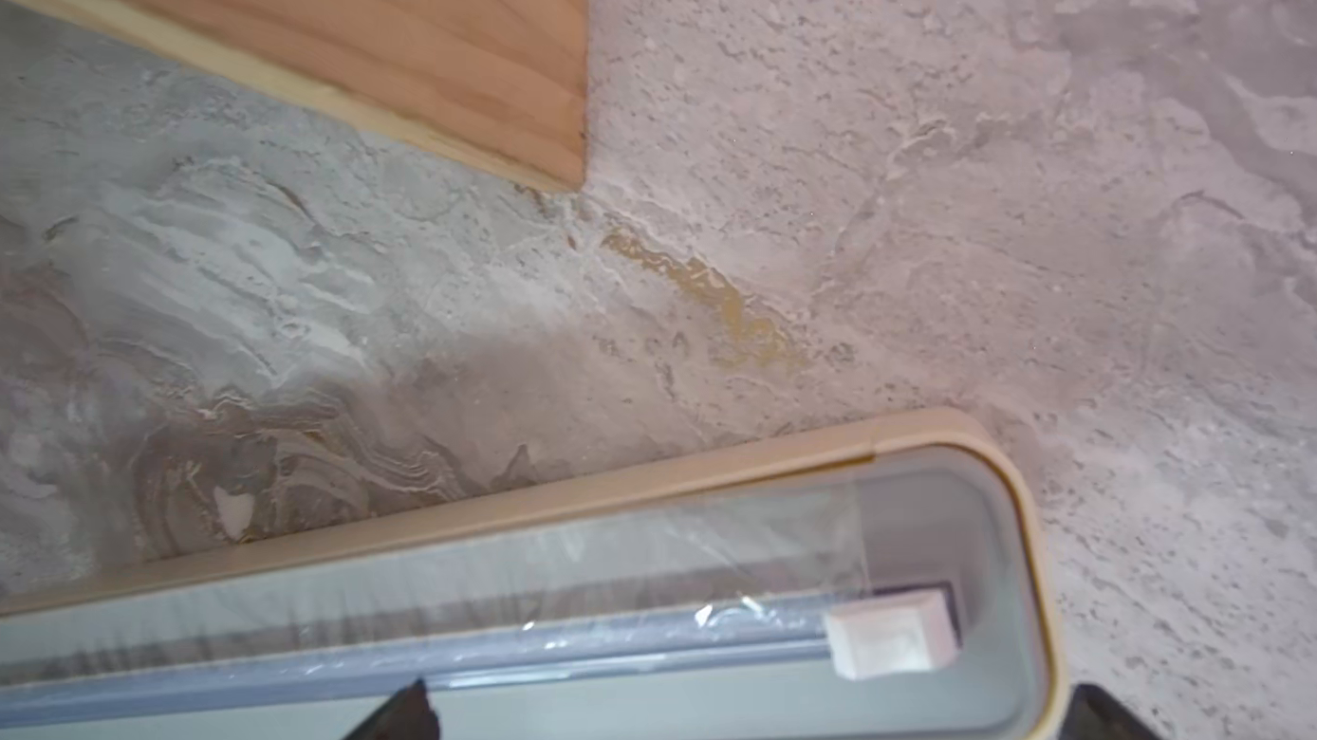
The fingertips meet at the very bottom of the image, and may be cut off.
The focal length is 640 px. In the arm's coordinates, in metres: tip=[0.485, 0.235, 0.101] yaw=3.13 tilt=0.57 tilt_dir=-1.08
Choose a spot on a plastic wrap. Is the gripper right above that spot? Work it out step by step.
Plastic wrap: pixel (692, 582)
Where the gripper would land: (783, 656)
Offset right in the image ≈ -0.019 m
Offset up in the image ≈ 0.012 m
Image right, in the arm's axes = (cos(yaw), sin(yaw)) = (cos(3.13), sin(3.13)) = (-1.000, 0.012)
Image up, in the arm's axes = (-sin(yaw), cos(yaw)) = (-0.012, -1.000)
Move = offset right * image right + offset up * image up = -0.019 * (-1.000, 0.012) + 0.012 * (-0.012, -1.000) = (0.019, -0.012) m
Target = tip + move = (0.485, 0.235) + (0.019, -0.012) = (0.504, 0.223) m
Distance to move = sqrt(0.019^2 + (-0.012)^2) = 0.022 m
Lined up (within 0.02 m)? 0.022 >= 0.02, so no
